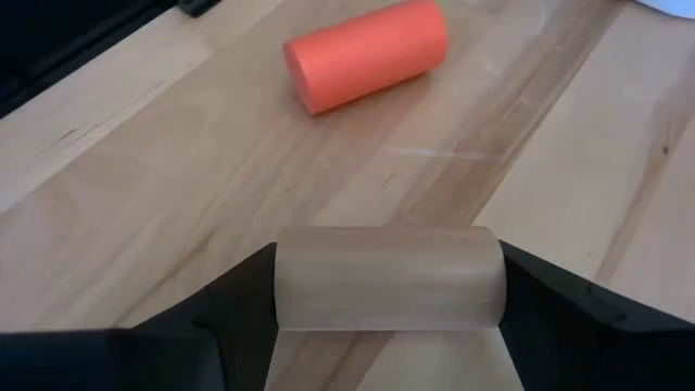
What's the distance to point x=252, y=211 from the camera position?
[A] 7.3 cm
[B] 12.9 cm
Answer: B
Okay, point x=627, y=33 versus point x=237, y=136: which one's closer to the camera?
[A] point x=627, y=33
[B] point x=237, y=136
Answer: B
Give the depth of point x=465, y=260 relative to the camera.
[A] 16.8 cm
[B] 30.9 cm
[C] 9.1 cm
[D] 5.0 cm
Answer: C
